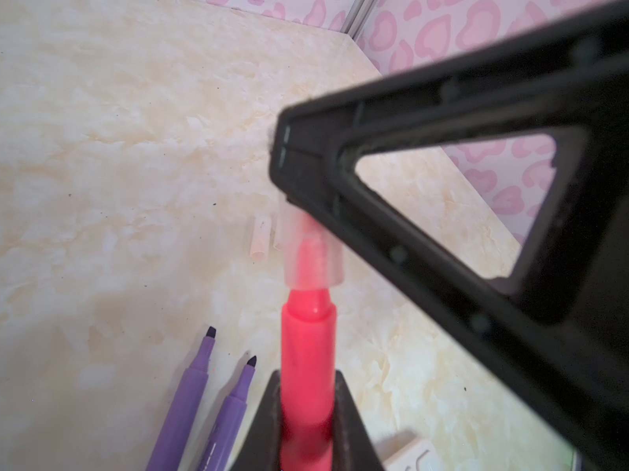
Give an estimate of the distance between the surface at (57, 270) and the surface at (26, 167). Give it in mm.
~77 mm
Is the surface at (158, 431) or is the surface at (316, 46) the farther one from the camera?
The farther one is the surface at (316, 46).
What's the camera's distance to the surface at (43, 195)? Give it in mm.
The depth is 171 mm.
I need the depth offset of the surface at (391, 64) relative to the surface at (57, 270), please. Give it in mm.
The gap is 462 mm.
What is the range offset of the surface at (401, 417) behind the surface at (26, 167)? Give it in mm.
49 mm farther.
